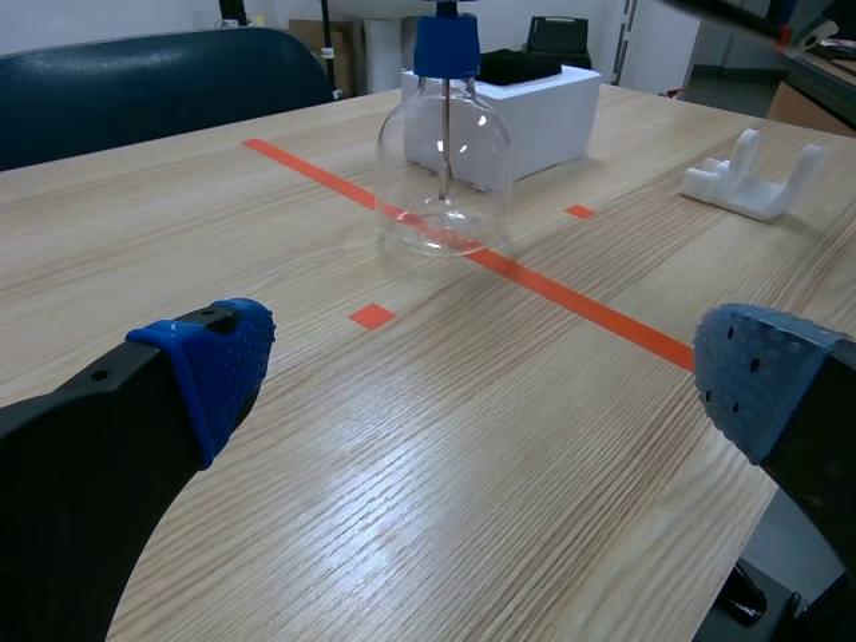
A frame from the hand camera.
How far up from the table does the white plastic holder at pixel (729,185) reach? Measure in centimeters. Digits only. 5.1
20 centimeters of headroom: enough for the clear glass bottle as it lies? yes
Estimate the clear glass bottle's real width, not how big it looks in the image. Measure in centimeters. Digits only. 8.6
